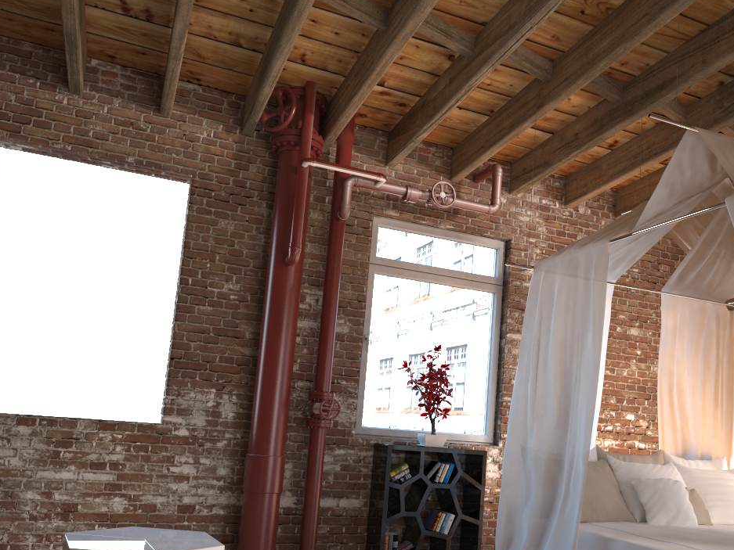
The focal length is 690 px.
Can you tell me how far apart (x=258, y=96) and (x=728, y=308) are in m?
5.07

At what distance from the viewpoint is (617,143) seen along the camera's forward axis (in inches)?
223

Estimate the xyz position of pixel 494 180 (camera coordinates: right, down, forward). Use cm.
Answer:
(104, -77, 566)

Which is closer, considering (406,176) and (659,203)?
(659,203)

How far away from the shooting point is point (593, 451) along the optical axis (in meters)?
4.49

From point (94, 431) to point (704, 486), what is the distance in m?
4.13

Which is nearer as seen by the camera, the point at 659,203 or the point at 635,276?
the point at 659,203

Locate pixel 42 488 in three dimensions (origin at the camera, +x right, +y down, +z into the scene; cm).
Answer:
(-210, 139, 451)

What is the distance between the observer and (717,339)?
505cm

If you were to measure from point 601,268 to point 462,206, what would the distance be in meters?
1.83

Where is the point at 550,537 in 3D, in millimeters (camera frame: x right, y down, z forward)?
(1036, 1478, 3722)

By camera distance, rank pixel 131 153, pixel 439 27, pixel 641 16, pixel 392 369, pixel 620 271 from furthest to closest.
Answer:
pixel 392 369 > pixel 131 153 > pixel 620 271 > pixel 439 27 > pixel 641 16

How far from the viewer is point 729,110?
464cm

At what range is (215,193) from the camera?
5248 mm

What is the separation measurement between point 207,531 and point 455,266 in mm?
2886

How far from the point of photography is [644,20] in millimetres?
3826

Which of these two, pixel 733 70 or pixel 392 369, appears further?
pixel 392 369

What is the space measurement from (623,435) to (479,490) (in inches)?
68.2

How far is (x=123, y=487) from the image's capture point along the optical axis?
4.67m

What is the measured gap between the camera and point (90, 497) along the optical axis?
459cm

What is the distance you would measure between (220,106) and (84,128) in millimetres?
958

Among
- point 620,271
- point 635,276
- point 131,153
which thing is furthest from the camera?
point 635,276

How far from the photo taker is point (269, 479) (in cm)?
469
